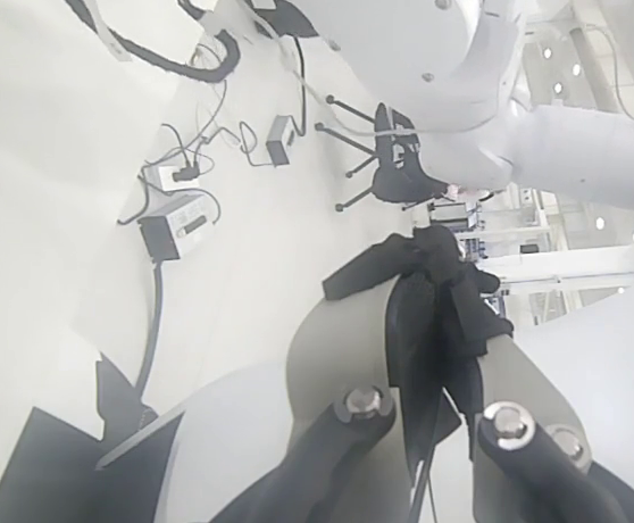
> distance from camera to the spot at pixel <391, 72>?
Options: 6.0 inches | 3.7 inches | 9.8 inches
9.8 inches
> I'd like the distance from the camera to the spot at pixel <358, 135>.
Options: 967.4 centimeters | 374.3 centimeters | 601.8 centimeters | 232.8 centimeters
374.3 centimeters
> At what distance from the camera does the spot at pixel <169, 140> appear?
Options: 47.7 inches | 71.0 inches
71.0 inches
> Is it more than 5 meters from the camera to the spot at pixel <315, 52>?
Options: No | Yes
No
